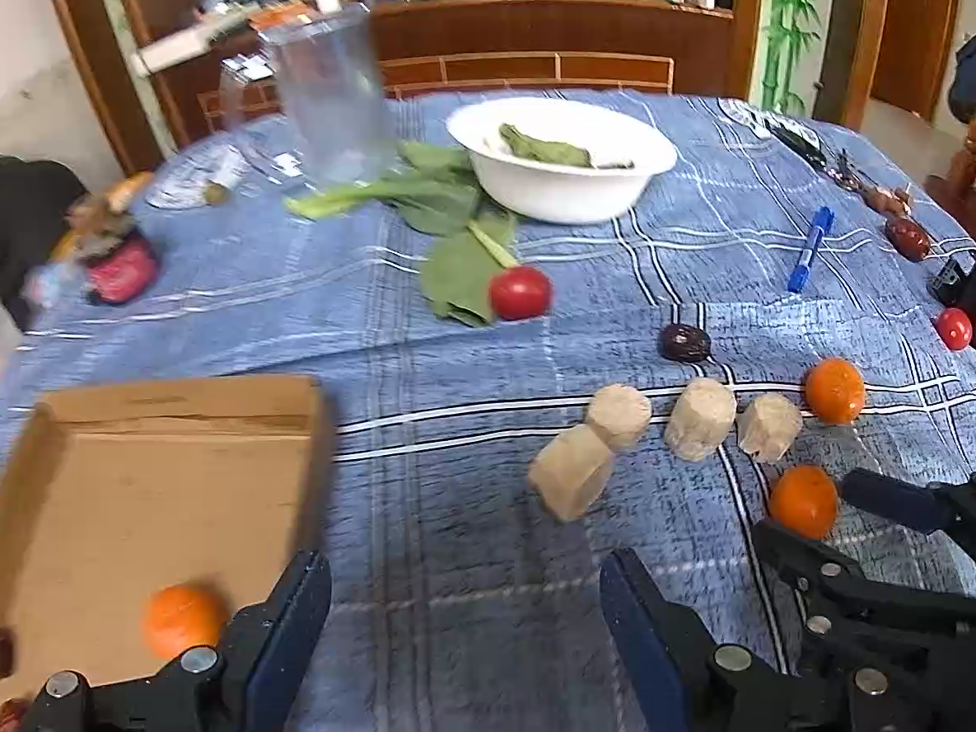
If the pale beige chunk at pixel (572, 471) were shoved sideways into the orange at pixel (805, 501), which side of the pale beige chunk would take the hit, right or left, as the camera sees it?
Options: left | right
right
Interpolating halfway from the orange at pixel (805, 501) toward the pale beige chunk, is the new point to the right or left of where you started?
Options: right | left
left
